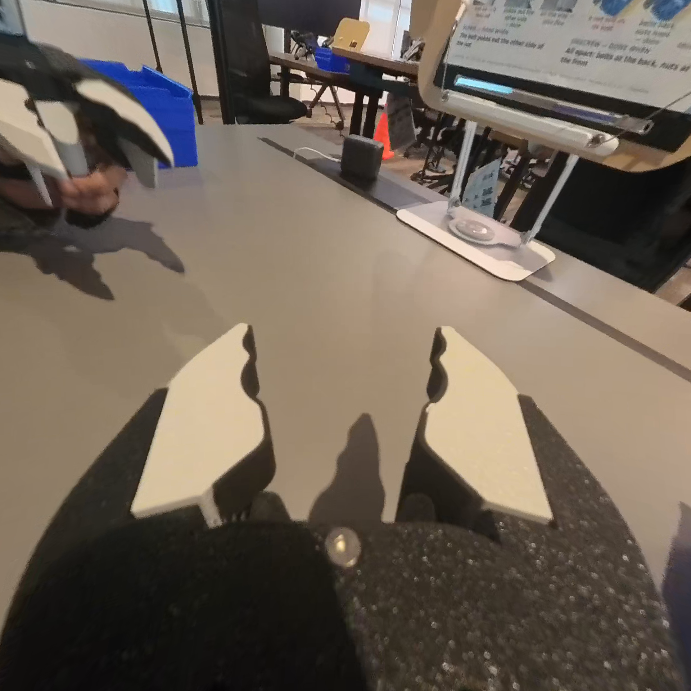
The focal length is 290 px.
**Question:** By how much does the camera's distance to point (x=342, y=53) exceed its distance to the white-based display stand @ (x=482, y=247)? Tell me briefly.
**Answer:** Depth difference is 134.5 centimetres.

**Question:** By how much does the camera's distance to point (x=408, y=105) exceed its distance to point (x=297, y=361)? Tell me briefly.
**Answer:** Depth difference is 211.3 centimetres.

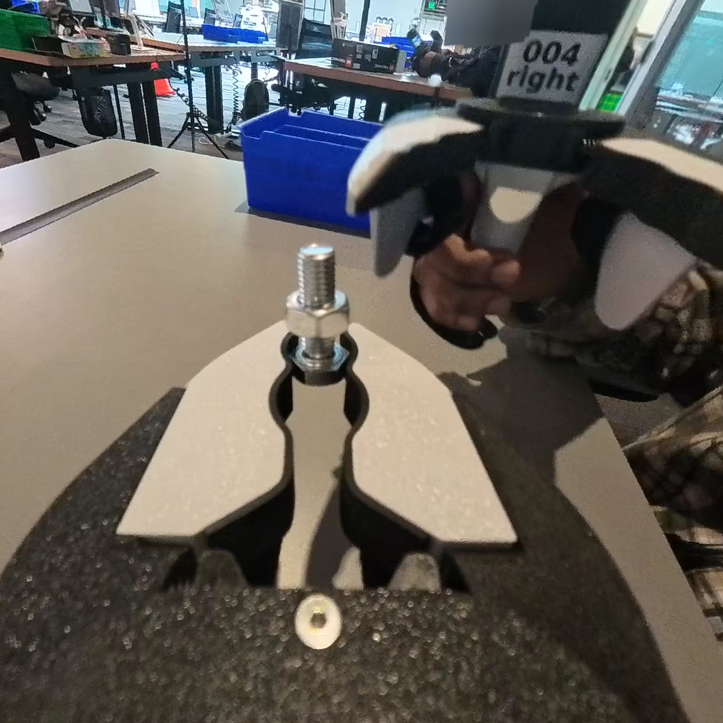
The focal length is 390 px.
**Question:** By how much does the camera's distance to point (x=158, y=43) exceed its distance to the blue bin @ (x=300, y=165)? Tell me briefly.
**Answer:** Depth difference is 201.0 centimetres.

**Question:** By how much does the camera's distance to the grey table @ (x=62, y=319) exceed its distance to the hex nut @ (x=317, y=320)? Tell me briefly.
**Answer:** Depth difference is 19.1 centimetres.

